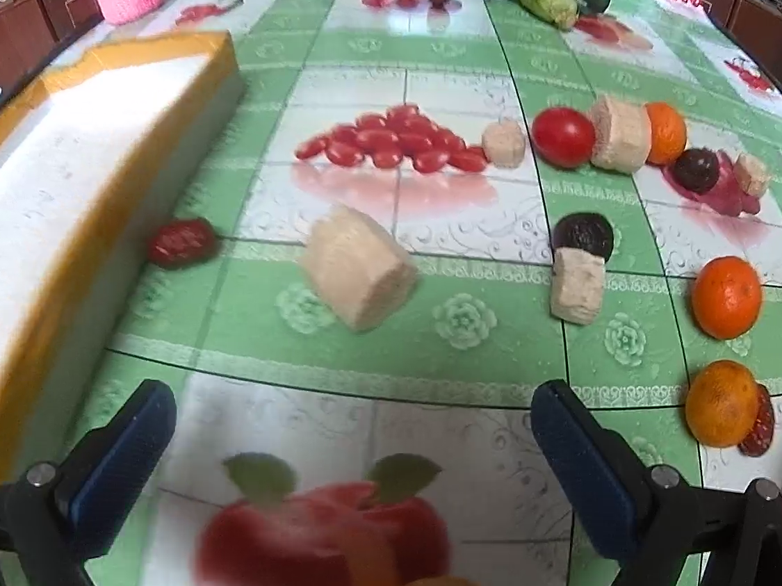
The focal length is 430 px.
In the real scene, the tomato at [564, 137] and the dark passion fruit at [584, 233] are separated by six centimetres, point to point.
The width of the red date is two centimetres.
Seen from the camera, the dark passion fruit lies at a depth of fifteen centimetres.
